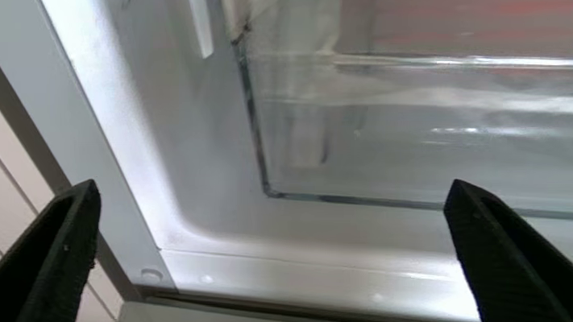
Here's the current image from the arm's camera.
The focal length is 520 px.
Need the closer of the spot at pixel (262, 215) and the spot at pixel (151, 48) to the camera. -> The spot at pixel (151, 48).
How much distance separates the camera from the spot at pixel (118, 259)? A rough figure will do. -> 25cm.
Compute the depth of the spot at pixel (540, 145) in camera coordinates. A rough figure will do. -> 24cm.
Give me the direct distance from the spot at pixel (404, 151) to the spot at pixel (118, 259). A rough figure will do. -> 15cm.
